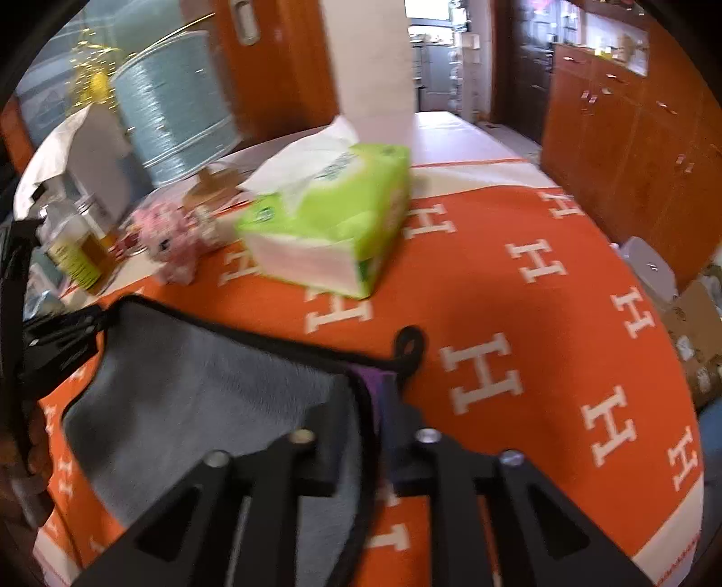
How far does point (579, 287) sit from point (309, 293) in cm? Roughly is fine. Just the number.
23
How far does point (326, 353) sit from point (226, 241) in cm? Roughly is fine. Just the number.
18
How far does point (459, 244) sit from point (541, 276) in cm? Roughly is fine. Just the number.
8
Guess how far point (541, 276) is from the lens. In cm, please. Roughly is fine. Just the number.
19
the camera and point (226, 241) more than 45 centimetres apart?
No.
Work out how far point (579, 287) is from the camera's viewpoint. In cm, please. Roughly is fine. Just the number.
18
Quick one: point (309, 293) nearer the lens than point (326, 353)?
No.
